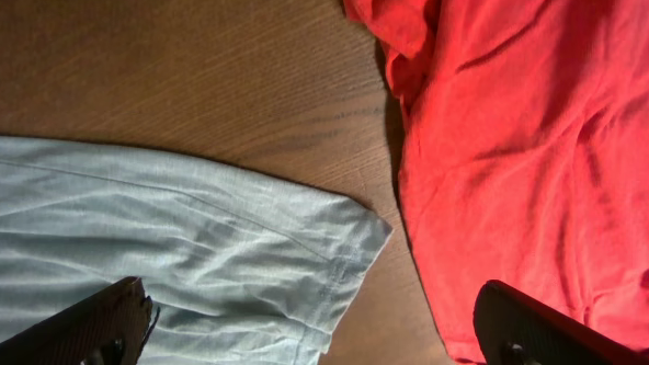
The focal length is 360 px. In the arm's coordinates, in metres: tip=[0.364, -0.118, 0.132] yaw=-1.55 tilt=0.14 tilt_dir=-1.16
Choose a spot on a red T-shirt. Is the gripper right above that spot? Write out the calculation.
Red T-shirt: at (525, 50)
Going straight down, the gripper lands at: (284, 141)
Offset right in the picture ≈ 0.142 m
Offset up in the picture ≈ 0.055 m
Picture right, in the arm's axes = (cos(yaw), sin(yaw)) = (cos(-1.55), sin(-1.55)) = (0.021, -1.000)
Picture up, in the arm's axes = (-sin(yaw), cos(yaw)) = (1.000, 0.021)
Move = offset right · picture right + offset up · picture up = 0.142 · (0.021, -1.000) + 0.055 · (1.000, 0.021) = (0.058, -0.141) m
Target = tip + move = (0.364, -0.118) + (0.058, -0.141) = (0.422, -0.259) m
Length of the move = √(0.058² + (-0.141)²) = 0.152 m
Lined up (within 0.02 m)? 0.152 ≥ 0.02, so no
